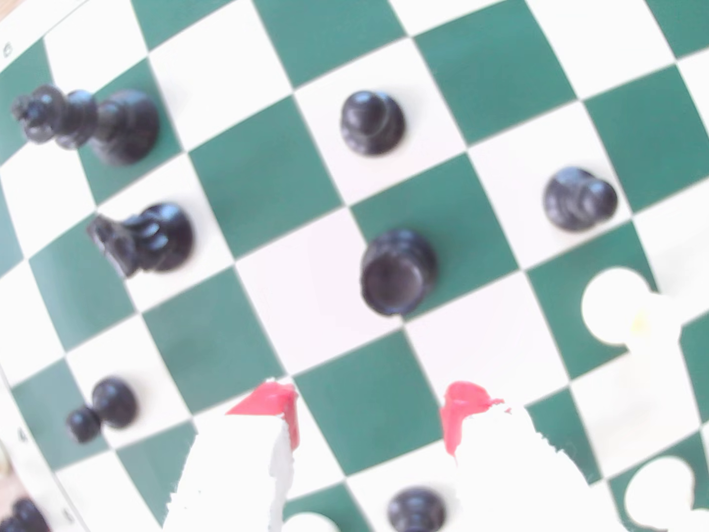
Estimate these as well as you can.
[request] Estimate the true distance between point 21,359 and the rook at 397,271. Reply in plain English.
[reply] About 150 mm.
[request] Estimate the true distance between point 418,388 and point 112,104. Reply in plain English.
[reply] About 126 mm.
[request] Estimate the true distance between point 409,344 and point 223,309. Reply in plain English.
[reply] About 56 mm.
